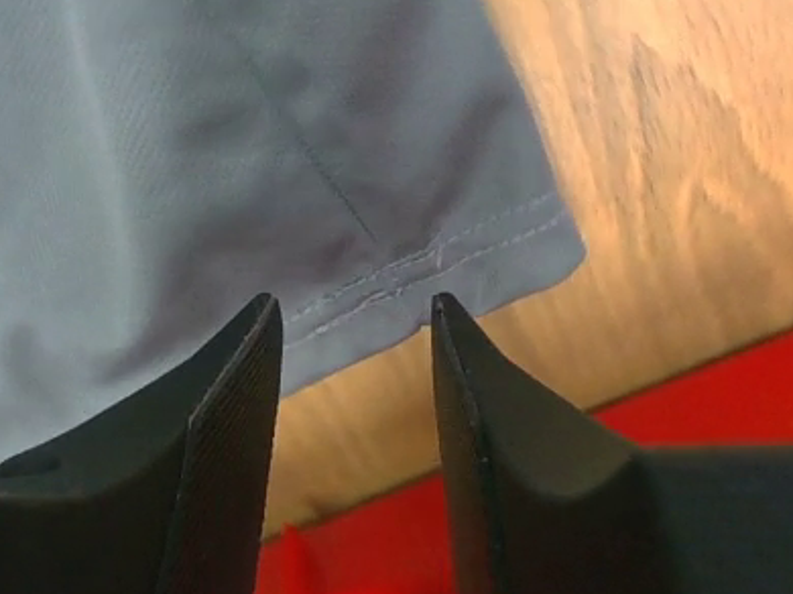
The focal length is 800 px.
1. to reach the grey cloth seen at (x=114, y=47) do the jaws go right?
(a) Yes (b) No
b
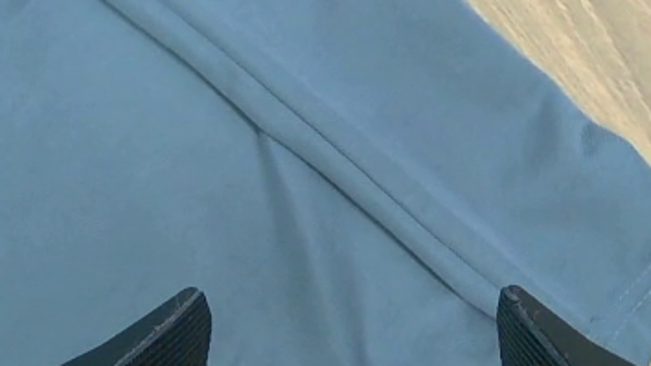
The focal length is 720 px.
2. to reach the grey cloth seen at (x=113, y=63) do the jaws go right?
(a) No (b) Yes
a
